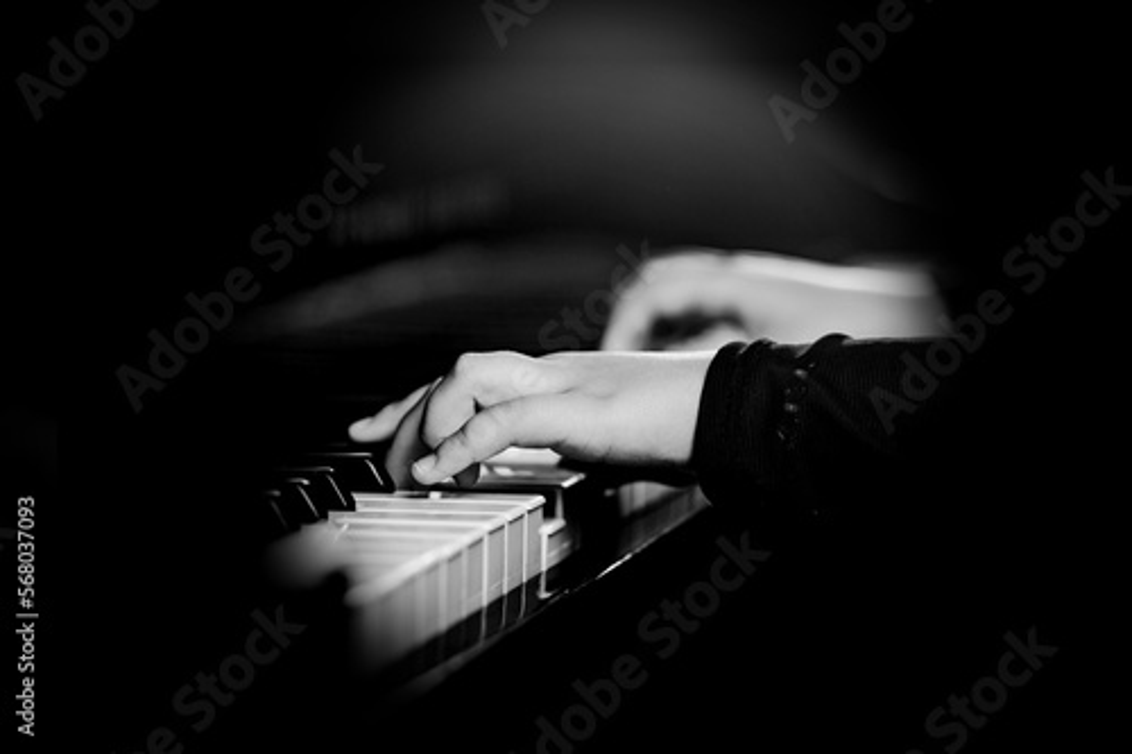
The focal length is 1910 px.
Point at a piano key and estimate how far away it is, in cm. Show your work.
Pixel: (481, 503)
Opposite edges: (361, 497), (537, 540)
Apparent span = √((537 − 361)² + (540 − 497)²) = 181 px
Actual span ≈ 7.6 cm
Distance from the camera = focal length × actual span / apparent span = 1910 × 7.6 / 181 = 80.2 cm
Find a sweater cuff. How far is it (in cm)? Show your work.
Pixel: (752, 422)
Opposite edges: (732, 501), (773, 343)
Apparent span = √((773 − 732)² + (501 − 343)²) = 163 px
Actual span ≈ 7.3 cm
Distance from the camera = focal length × actual span / apparent span = 1910 × 7.3 / 163 = 85.5 cm
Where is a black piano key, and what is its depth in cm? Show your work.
Pixel: (352, 469)
Opposite edges: (302, 453), (395, 485)
Apparent span = √((395 − 302)² + (485 − 453)²) = 98 px
Actual span ≈ 4.4 cm
Distance from the camera = focal length × actual span / apparent span = 1910 × 4.4 / 98 = 85.8 cm
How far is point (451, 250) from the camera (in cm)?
101.8
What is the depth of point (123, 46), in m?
0.869
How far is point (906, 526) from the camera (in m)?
0.896
